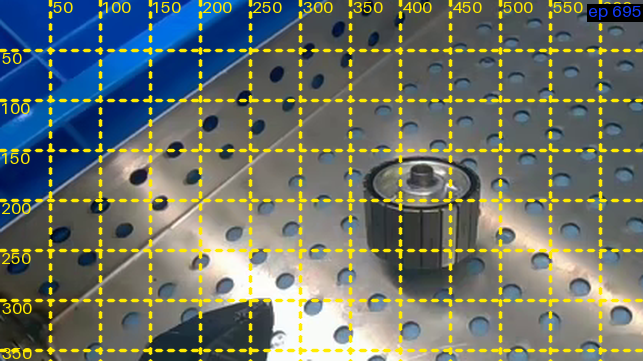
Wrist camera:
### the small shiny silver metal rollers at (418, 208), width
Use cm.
3.6

